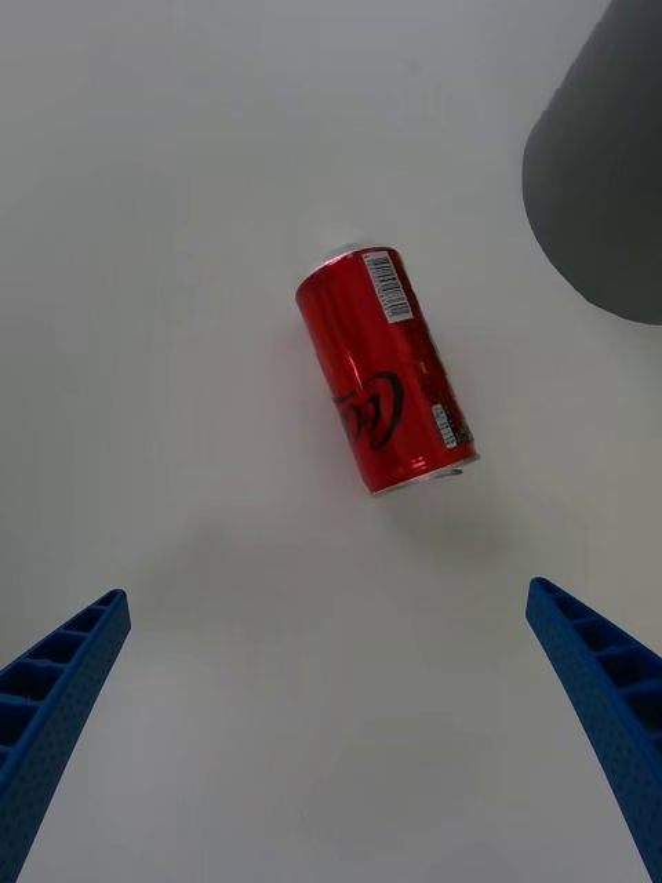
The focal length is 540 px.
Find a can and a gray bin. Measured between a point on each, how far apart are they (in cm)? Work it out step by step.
Can: at (386, 369), depth: about 22.3 cm
Gray bin: at (607, 192), depth: about 25.1 cm
Offset across the image: about 13.8 cm
Depth offset = 25.1 - 22.3 = 2.8 cm
Total distance = sqrt(offset across the image^2 + depth offset^2) = sqrt(13.8^2 + 2.8^2) = 14.1 cm
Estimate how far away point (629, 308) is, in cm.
30.0
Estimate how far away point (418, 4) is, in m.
0.32
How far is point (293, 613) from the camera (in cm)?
24.8
